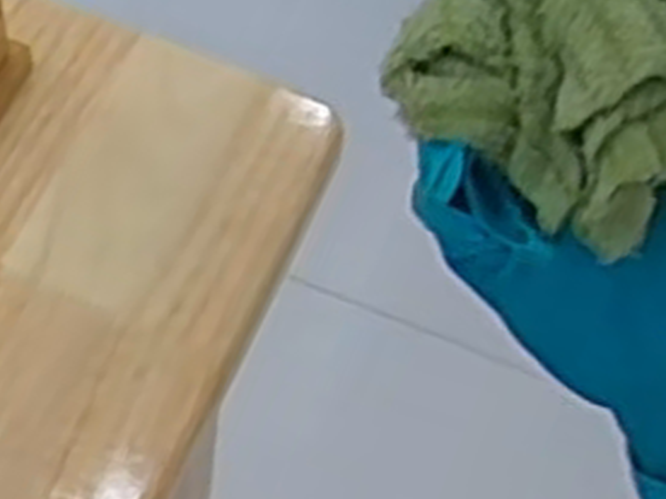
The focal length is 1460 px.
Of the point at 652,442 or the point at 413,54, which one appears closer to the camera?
the point at 413,54

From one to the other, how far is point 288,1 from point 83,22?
137.8 cm

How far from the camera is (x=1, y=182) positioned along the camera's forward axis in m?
0.458

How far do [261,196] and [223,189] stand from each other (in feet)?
0.042

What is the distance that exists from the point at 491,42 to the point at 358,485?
3.294 feet

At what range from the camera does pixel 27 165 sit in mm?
462

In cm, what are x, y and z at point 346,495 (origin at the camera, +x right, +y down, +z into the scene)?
(1.2, 22.1, 131.3)

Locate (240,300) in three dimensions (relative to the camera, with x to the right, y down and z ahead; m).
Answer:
(-0.028, 0.015, 0.445)

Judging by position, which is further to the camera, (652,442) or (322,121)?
(322,121)

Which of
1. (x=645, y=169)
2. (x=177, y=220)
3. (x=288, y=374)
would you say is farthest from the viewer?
(x=288, y=374)

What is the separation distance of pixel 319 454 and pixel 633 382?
922 mm

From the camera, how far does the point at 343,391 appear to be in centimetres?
132.9

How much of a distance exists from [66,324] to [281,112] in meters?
0.106

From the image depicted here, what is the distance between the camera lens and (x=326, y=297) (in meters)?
1.346

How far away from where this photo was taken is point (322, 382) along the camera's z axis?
52.33 inches

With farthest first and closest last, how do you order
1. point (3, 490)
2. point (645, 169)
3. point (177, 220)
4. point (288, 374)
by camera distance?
1. point (288, 374)
2. point (177, 220)
3. point (3, 490)
4. point (645, 169)

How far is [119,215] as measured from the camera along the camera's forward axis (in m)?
0.456

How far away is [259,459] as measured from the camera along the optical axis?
1.313m

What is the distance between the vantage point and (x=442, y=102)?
0.346m

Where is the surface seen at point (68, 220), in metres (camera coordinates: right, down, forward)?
(-0.083, -0.009, 0.453)

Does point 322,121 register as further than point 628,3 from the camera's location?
Yes

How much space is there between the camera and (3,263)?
1.454 ft

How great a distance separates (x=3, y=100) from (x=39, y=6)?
0.156 ft
